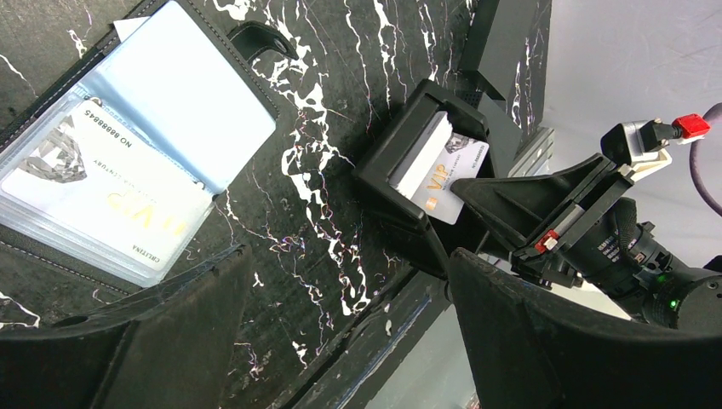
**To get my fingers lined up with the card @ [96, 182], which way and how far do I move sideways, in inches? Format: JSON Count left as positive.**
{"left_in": 5.0}

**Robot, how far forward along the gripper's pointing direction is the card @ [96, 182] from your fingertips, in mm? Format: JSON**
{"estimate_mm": 44}

